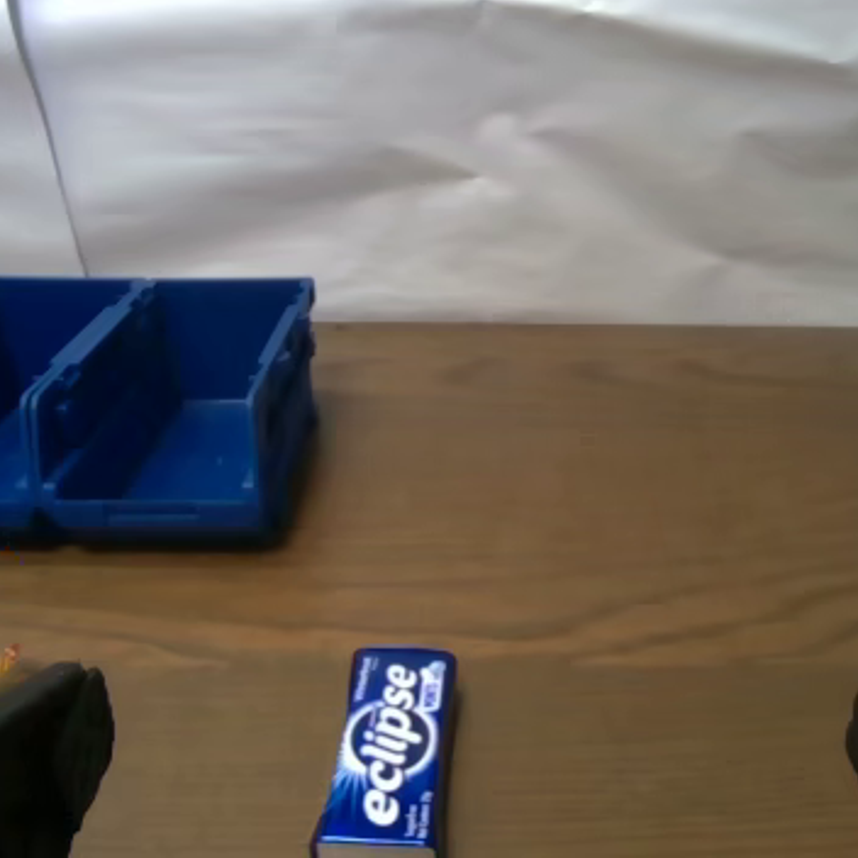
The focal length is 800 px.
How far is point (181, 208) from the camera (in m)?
0.55
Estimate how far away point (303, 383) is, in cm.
42.7
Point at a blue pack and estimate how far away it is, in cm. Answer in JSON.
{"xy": [381, 820], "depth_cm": 23.6}
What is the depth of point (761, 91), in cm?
51.8
